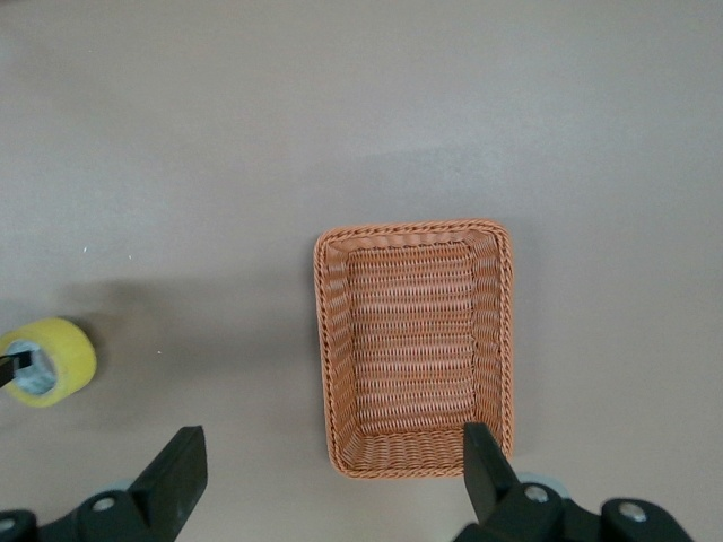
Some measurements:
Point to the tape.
<51, 359>

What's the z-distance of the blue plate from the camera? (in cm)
Not in this picture.

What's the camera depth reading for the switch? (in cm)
Not in this picture.

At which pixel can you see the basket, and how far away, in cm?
<414, 225>, 55.9 cm

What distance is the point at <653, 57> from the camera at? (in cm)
Roughly 54.5 cm.

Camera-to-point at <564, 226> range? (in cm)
Roughly 58.4 cm.

